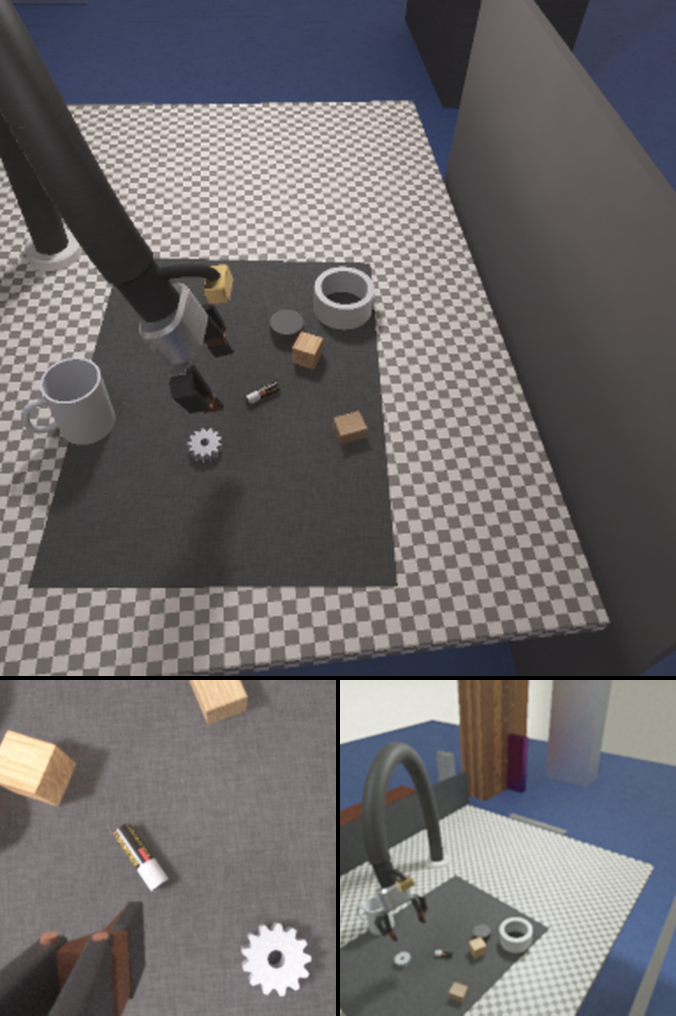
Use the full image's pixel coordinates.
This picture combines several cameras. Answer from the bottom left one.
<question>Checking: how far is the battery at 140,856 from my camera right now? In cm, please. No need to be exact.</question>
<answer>approximately 27cm</answer>
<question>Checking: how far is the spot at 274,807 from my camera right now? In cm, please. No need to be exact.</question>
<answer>approximately 27cm</answer>
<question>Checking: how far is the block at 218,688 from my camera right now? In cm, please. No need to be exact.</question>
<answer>approximately 26cm</answer>
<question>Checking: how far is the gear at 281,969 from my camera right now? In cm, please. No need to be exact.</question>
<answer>approximately 24cm</answer>
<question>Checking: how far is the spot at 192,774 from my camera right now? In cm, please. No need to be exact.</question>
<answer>approximately 28cm</answer>
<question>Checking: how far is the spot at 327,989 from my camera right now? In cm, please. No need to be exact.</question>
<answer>approximately 25cm</answer>
